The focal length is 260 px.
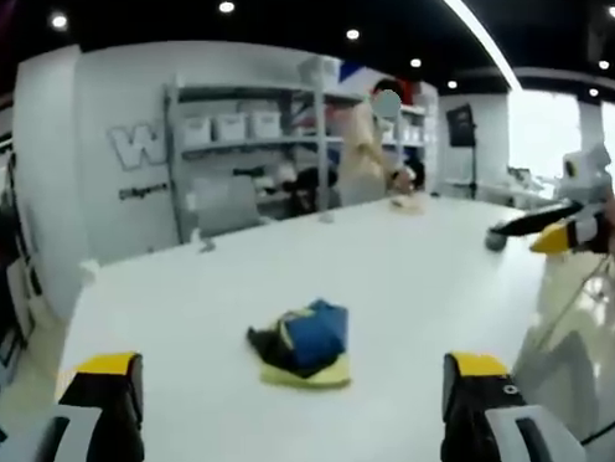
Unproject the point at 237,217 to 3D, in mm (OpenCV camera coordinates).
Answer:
(-544, -104, 2008)

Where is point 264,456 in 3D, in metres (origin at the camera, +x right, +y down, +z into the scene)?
(-0.051, 0.295, 0.250)

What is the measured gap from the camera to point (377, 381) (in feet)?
1.235

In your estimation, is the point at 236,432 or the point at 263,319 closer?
the point at 236,432

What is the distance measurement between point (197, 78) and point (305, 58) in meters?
1.611

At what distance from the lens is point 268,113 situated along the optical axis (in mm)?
2350

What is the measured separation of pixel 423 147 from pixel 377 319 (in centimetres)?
467.4

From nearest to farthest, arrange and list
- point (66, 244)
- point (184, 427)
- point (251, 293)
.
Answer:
point (184, 427)
point (251, 293)
point (66, 244)

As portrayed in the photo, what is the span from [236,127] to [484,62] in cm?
497.8

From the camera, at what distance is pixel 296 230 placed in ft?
4.071

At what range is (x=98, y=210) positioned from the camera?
2.014m

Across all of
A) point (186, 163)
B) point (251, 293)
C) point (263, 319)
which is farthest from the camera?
point (186, 163)

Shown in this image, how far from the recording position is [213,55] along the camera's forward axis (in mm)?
2430

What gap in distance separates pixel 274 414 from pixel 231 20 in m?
3.566

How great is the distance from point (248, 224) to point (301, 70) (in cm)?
220.4

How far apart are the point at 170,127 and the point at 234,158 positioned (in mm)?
825

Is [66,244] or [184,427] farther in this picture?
[66,244]

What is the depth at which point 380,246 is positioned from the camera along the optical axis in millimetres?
985

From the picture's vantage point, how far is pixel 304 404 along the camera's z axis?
1.122 feet

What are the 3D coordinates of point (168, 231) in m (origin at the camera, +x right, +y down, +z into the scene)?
(-1.482, -0.004, 2.542)

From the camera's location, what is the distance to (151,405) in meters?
0.308

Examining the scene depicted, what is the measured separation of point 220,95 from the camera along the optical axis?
236.3 cm

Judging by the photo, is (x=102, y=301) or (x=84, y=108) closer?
(x=102, y=301)
